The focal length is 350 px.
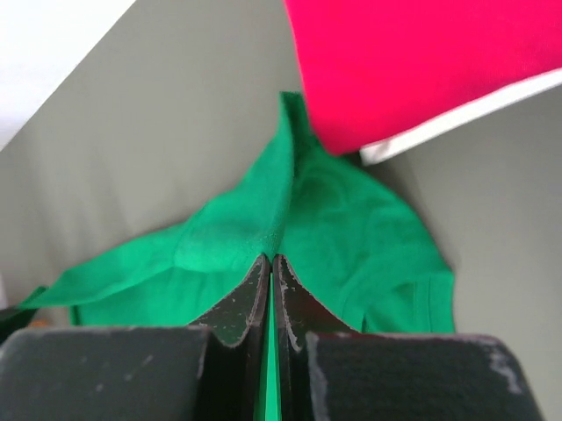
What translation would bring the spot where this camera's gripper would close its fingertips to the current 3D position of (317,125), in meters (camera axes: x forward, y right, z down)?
(0.056, 0.025, -0.072)

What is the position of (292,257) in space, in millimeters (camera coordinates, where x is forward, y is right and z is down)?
(288, 10, 37)

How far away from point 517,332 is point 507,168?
10.3cm

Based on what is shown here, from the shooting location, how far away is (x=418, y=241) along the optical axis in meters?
0.229

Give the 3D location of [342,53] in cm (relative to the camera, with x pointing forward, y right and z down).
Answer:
(19.9, 3.6, -9.4)

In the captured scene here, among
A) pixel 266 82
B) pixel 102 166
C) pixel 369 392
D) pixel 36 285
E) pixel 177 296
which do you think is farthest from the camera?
pixel 36 285

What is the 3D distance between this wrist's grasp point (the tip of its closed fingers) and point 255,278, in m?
0.039

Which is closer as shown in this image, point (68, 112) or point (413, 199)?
point (413, 199)

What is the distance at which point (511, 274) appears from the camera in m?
0.210

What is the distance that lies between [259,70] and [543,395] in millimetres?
305

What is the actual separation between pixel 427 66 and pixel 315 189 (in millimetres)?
117

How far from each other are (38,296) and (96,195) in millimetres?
254

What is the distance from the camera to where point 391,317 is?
24.9 centimetres

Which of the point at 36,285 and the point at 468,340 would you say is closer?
the point at 468,340

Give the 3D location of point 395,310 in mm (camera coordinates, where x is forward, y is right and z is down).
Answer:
(246, 82, 69)

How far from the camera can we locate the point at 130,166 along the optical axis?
0.408 meters

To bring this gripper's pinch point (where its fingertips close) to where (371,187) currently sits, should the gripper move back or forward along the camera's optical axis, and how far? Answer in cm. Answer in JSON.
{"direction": "forward", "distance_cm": 9.4}

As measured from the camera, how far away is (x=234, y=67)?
0.996 feet

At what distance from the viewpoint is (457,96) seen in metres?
0.182

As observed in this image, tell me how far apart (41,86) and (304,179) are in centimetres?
42.2

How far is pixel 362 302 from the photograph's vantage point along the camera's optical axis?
0.845ft

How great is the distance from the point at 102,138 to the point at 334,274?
34.3 cm

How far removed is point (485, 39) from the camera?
6.62 inches

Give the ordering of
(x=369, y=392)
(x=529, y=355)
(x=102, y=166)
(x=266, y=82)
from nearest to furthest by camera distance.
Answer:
(x=369, y=392), (x=529, y=355), (x=266, y=82), (x=102, y=166)

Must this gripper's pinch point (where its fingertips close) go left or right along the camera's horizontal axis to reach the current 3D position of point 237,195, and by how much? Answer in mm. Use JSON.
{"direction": "left", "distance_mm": 35}

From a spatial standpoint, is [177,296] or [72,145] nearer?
[177,296]

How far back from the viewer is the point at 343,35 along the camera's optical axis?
7.81 inches
